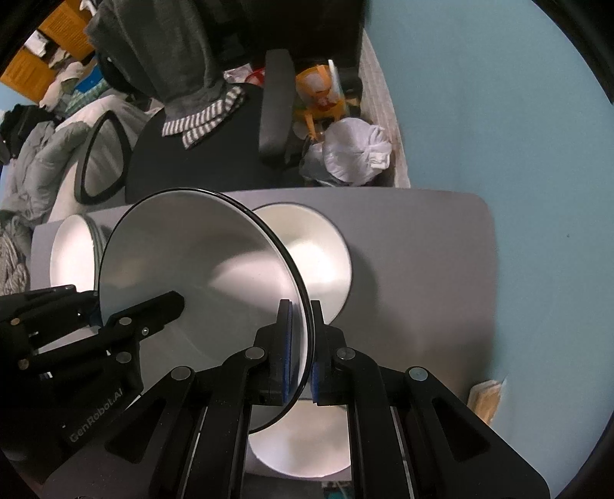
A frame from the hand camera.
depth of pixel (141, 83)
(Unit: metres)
0.421 metres.
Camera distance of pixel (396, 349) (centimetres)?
21.7 centimetres.
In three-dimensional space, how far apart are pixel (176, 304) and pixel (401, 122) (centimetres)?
61.5 centimetres.
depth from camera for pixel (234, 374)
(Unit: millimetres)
66 millimetres.
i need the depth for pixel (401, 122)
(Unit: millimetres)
498 millimetres.
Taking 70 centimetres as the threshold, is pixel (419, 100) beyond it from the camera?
No.
